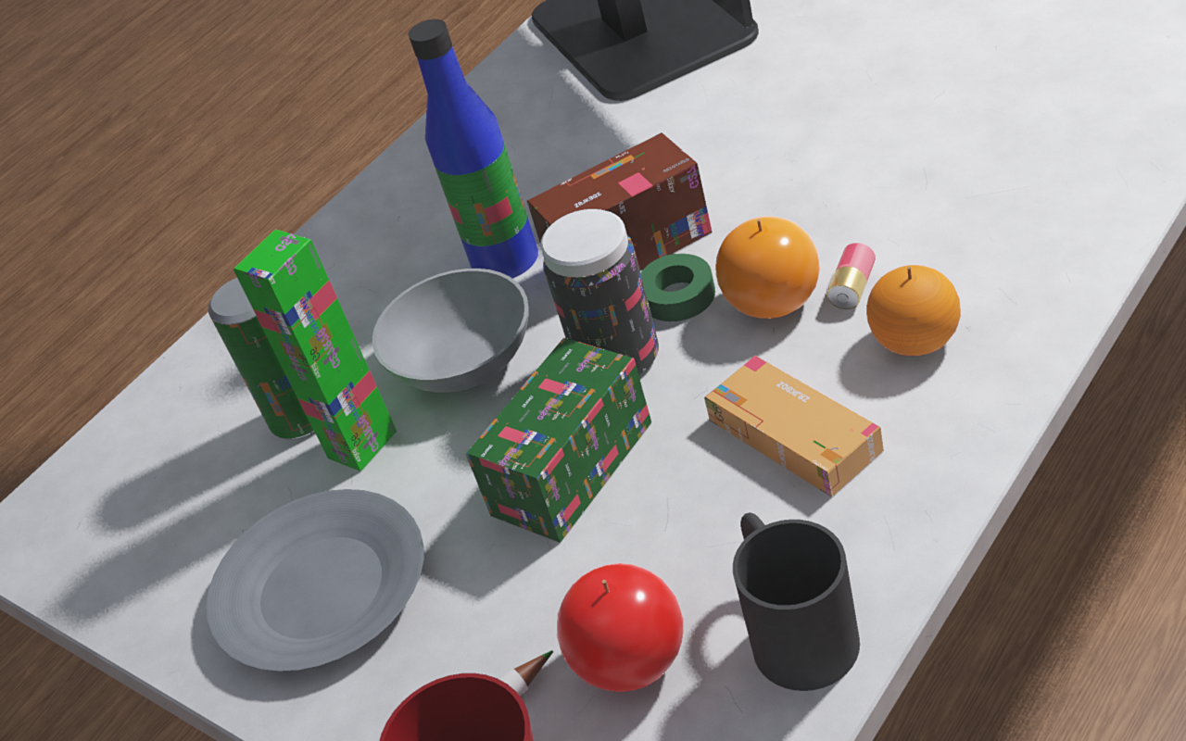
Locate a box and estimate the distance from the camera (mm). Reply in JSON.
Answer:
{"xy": [316, 347], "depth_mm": 1092}

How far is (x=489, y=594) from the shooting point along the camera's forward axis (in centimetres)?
105.4

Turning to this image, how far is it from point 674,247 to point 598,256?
0.19 meters

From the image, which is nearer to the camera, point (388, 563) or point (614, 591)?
point (614, 591)

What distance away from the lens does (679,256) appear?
1.24 meters

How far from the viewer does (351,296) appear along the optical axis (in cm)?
132.8

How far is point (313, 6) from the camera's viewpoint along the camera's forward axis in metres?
3.14

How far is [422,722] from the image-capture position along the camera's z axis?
2.956ft

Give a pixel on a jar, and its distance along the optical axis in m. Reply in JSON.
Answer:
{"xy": [599, 285], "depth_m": 1.102}

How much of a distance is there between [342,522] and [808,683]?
375 millimetres

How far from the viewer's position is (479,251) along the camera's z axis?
127.8cm

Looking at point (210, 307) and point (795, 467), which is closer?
point (795, 467)

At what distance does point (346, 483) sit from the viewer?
1164 millimetres

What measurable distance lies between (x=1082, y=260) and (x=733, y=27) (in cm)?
47.2

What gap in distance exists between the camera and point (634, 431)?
1118mm

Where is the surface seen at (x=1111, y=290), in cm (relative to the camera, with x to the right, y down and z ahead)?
(38.5, -5.9, 113.2)

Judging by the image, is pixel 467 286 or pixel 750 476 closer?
pixel 750 476

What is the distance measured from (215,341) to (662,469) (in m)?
0.45

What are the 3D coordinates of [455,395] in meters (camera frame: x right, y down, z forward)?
(-0.109, 0.019, 1.208)
